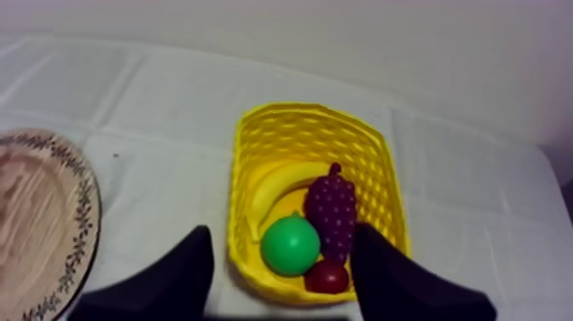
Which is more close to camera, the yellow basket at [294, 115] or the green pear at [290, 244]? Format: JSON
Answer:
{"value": "green pear"}
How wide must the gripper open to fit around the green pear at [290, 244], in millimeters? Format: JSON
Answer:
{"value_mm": 62}
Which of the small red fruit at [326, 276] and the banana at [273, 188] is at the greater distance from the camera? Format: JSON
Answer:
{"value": "banana"}
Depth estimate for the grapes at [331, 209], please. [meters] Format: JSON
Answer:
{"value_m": 0.369}
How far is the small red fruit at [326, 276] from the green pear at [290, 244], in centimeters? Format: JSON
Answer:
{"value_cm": 4.8}
